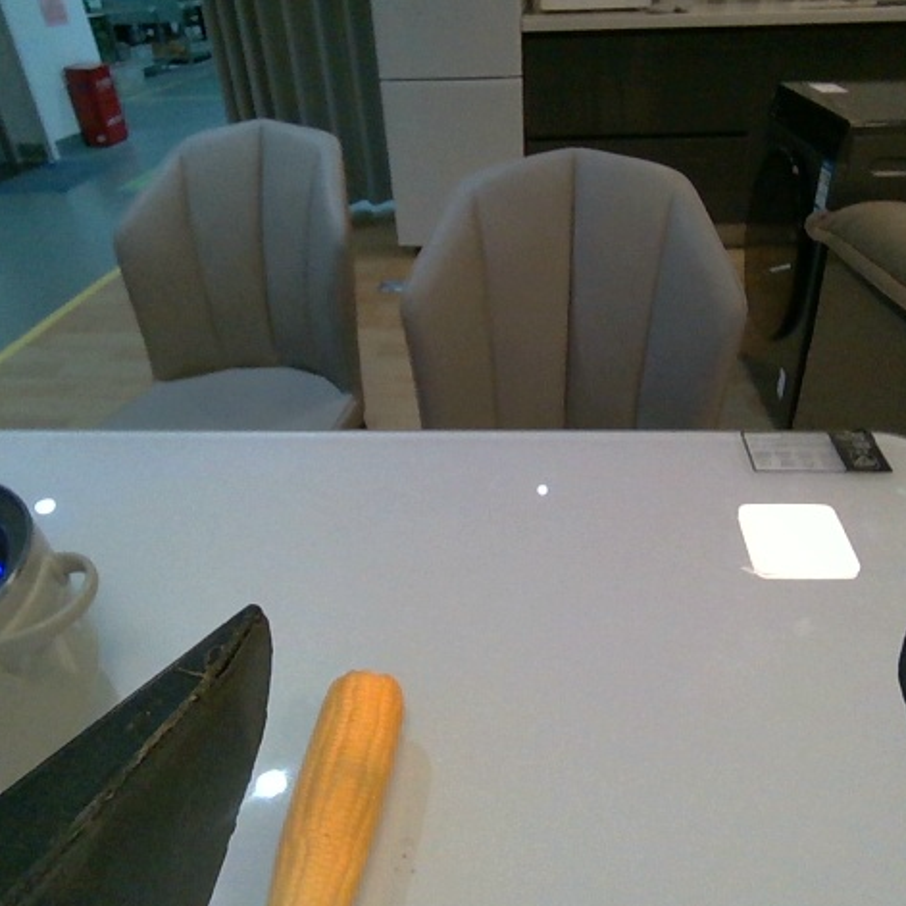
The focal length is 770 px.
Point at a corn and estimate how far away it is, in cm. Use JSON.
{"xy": [349, 760], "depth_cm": 41.9}
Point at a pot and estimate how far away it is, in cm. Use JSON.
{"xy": [2, 645], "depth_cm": 39.7}
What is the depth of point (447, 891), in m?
0.410
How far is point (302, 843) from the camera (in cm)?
38.4
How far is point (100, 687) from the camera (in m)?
0.505
